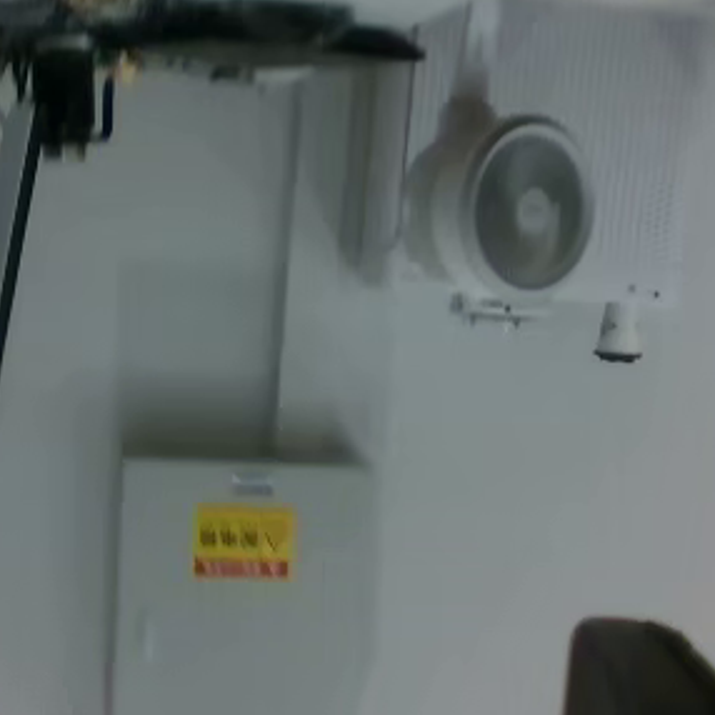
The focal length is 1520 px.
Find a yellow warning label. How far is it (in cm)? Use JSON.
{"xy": [243, 541], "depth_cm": 214.7}
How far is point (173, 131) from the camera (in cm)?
210.4
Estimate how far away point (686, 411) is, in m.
2.156
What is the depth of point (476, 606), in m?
2.190
